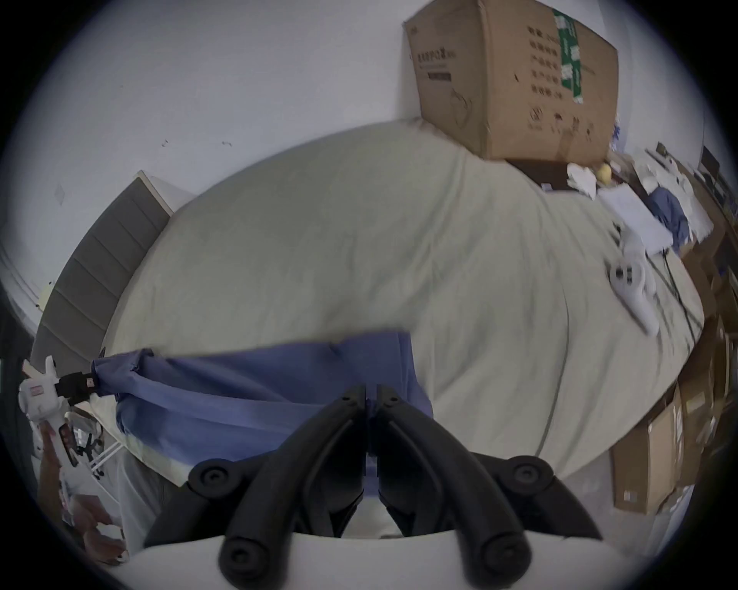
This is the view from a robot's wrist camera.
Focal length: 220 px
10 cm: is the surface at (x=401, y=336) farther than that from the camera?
Yes.

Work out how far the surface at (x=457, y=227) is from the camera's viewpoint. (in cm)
About 30.3 cm.

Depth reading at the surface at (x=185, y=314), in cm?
About 33.2 cm.

